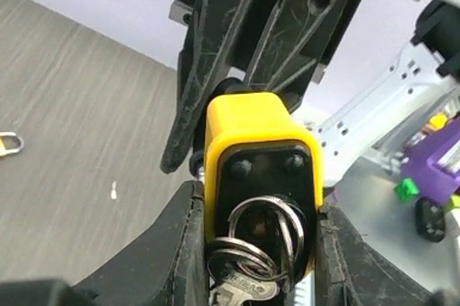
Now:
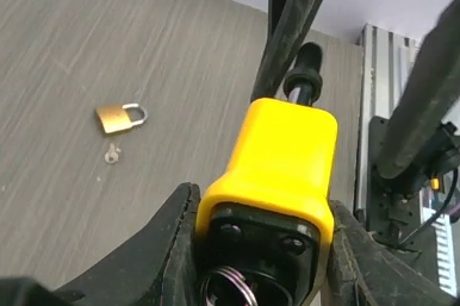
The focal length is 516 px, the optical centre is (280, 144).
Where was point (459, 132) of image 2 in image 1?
hidden
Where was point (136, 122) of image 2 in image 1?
[11, 150]
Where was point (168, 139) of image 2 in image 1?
[43, 170]
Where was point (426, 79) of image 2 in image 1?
moved
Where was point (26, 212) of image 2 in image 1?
out of view
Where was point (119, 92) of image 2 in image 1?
out of view
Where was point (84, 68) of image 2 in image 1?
out of view
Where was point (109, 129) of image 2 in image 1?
out of view
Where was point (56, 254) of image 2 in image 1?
out of view
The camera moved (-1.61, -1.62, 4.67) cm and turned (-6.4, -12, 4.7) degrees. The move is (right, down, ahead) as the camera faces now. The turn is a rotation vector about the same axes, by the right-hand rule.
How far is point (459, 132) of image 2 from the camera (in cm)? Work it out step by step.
Match in image 1: hidden, so can't triangulate
Depth ≈ 54.0 cm
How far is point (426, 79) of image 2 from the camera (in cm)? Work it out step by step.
Match in image 1: it moved, so can't triangulate
Depth ≈ 15.4 cm
